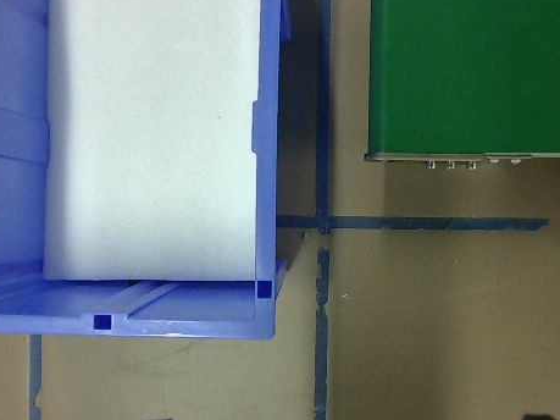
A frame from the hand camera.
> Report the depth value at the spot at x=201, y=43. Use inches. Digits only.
17.1
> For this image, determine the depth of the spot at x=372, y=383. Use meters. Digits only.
0.458
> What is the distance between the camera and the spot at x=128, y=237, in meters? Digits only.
0.435
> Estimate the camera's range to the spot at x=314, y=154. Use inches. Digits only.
18.1
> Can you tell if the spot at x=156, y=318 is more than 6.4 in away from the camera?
yes
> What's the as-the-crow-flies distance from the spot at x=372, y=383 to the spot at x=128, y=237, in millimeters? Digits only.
228
